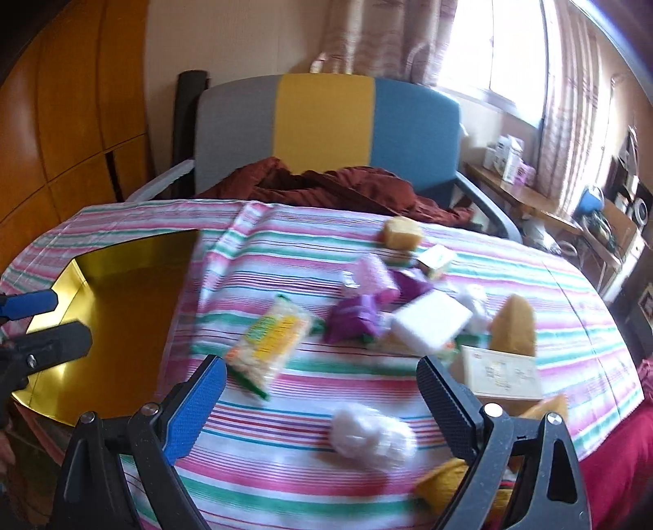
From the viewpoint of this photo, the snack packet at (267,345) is 8.8 inches away.
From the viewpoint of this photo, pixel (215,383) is 3.9 inches away.
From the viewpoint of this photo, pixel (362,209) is 21.3 inches away.
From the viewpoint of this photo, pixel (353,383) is 8.7 inches away.
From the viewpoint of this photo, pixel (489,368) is 7.0 inches away.
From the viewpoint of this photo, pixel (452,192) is 35.4 inches away.
